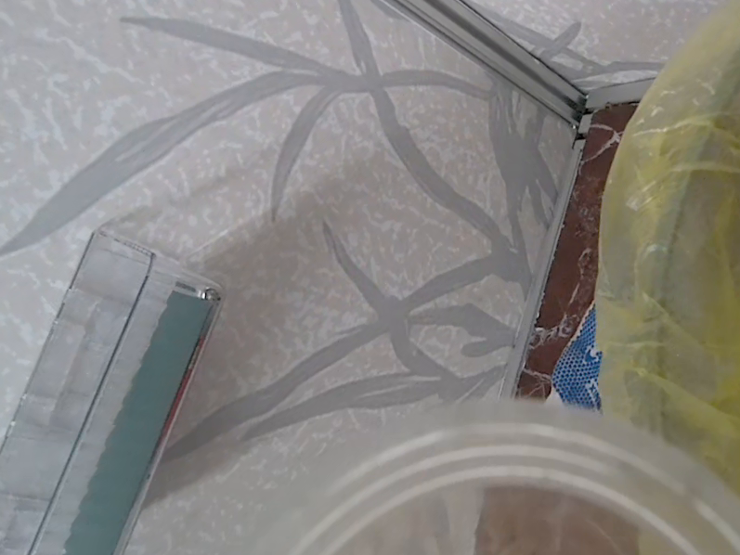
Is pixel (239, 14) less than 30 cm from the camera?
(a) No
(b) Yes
(a)
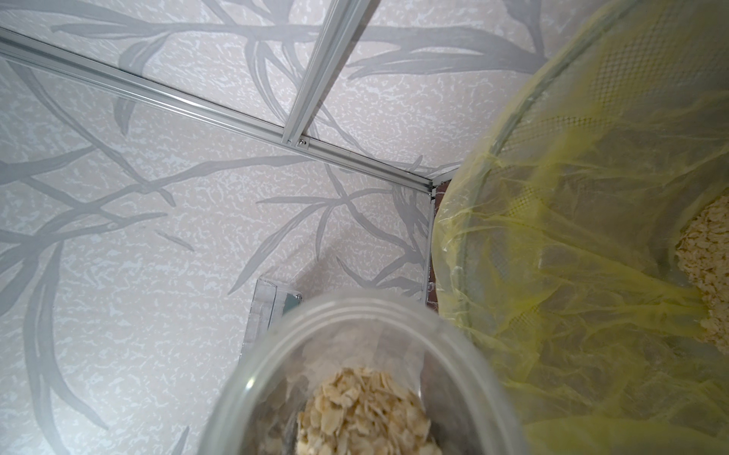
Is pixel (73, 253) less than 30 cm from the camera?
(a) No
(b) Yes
(a)
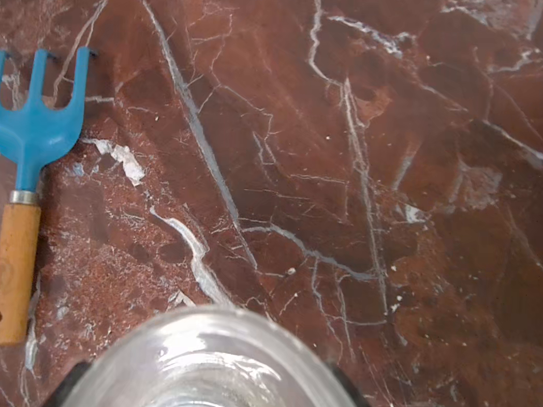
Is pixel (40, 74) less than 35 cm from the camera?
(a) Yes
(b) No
(a)
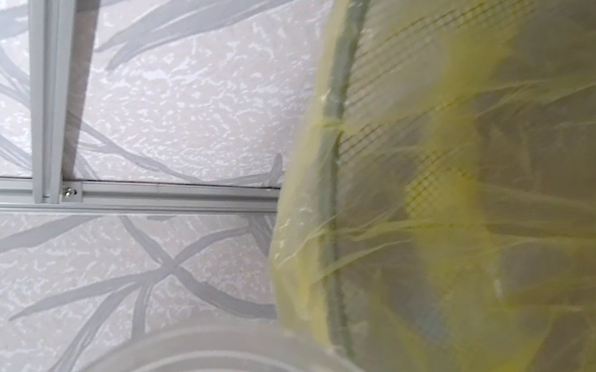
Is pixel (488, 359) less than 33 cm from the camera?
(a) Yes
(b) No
(a)
